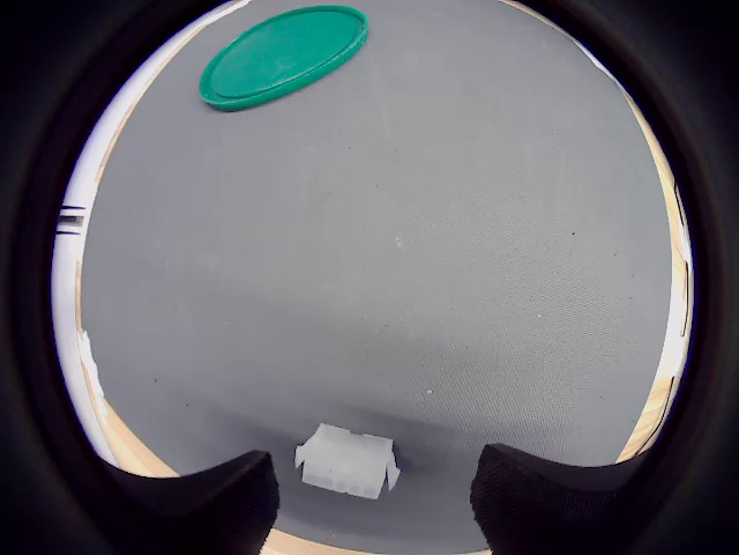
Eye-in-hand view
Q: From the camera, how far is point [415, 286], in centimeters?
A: Maybe 9 cm.
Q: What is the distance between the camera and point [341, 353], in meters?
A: The camera is 0.10 m from point [341, 353].
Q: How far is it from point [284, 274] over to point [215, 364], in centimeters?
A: They're about 4 cm apart.
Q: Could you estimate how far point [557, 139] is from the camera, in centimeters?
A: The camera is 9 cm from point [557, 139].
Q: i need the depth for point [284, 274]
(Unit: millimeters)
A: I'd say 97 mm.
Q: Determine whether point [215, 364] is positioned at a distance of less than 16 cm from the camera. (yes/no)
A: Yes
